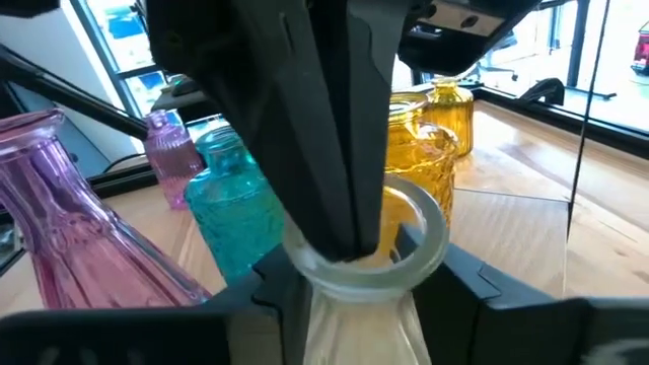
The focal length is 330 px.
Q: Farther from the gripper's fingertips: the pink vase at [61, 233] or the teal vase at [234, 198]?
A. the pink vase
B. the teal vase
A: A
Q: For the teal vase at [234, 198] to reach the location of the yellow vase at [421, 152], what distances along the camera's left/right, up/down and forward/back are needed?
A. 0.094 m right; 0.024 m down; 0.023 m forward
B. 0.094 m left; 0.024 m down; 0.023 m forward
C. 0.094 m right; 0.024 m up; 0.023 m forward
D. 0.094 m left; 0.024 m up; 0.023 m forward
A: C
